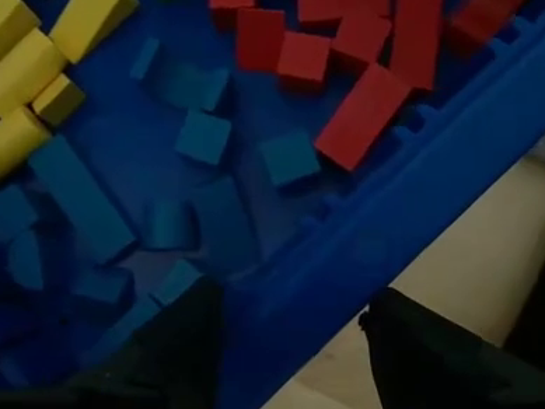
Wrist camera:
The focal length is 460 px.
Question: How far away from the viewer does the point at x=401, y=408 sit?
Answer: 8.3 cm

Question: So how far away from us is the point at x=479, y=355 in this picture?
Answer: 6.9 cm

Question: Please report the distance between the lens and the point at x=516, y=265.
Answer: 29.9 cm

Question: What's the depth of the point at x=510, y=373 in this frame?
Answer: 6.4 cm

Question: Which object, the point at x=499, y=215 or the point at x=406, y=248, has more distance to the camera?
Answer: the point at x=499, y=215

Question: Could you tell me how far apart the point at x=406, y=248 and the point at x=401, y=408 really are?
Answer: 3.4 cm

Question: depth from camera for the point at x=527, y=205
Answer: 30.3 cm

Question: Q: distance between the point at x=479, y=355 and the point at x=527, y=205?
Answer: 27.0 cm

